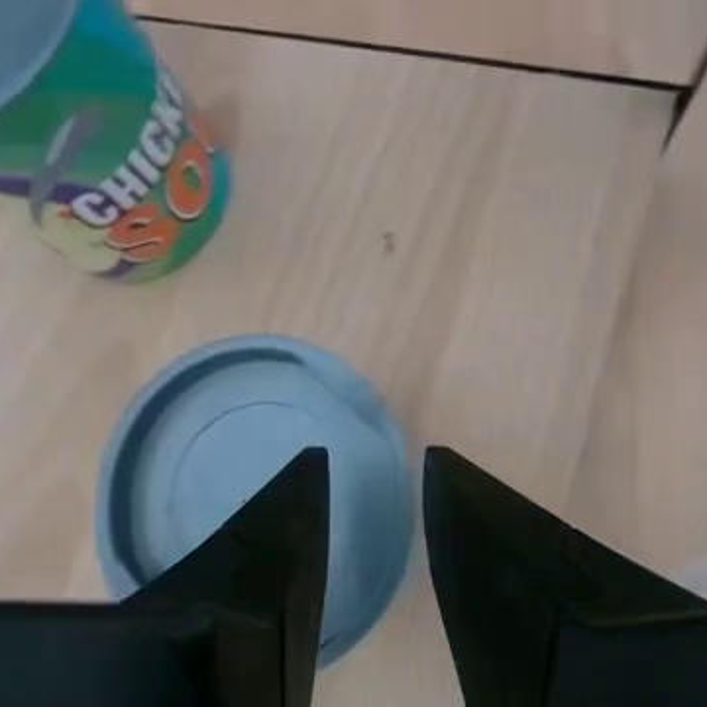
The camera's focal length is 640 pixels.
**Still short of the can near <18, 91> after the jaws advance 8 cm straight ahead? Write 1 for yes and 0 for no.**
0

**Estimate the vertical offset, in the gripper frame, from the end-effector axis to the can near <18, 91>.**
Up by 6.3 cm

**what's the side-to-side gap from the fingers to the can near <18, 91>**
Left by 6.8 cm

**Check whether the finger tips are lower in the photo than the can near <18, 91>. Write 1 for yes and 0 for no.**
1

